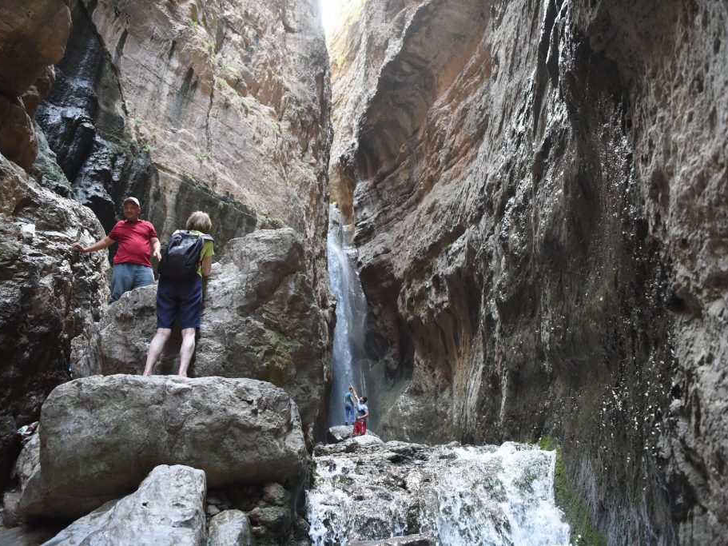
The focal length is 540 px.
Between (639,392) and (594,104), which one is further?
(594,104)

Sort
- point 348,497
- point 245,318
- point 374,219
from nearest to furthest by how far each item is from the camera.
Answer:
point 245,318 < point 348,497 < point 374,219

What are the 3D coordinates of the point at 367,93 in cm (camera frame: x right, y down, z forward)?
(13, -721, 2160)

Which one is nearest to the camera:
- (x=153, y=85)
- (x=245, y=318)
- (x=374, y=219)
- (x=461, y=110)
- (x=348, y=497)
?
(x=245, y=318)

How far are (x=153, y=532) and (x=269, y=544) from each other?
3.59 ft

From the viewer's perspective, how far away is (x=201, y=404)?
3.74m

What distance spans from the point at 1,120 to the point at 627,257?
766 centimetres

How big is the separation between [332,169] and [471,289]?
18473mm

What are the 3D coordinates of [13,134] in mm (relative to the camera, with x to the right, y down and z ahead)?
(-4595, -1810, 7031)

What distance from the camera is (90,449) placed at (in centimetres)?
341

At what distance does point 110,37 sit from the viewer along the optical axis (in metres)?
11.6

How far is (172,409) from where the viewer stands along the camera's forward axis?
3.66 m

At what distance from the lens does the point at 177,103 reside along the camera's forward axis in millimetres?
12345

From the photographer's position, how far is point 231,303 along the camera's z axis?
4802 mm

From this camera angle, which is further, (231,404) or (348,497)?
(348,497)

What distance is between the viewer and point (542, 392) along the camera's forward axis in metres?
8.03

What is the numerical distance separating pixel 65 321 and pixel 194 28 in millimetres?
9806

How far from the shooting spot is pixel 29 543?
338 cm

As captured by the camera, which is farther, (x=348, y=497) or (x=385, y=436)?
(x=385, y=436)

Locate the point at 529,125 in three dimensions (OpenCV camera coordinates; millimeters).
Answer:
(2823, -2523, 9210)

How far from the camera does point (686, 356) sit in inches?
159

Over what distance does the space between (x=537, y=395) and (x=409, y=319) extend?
870 centimetres

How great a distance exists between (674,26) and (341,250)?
67.0 ft
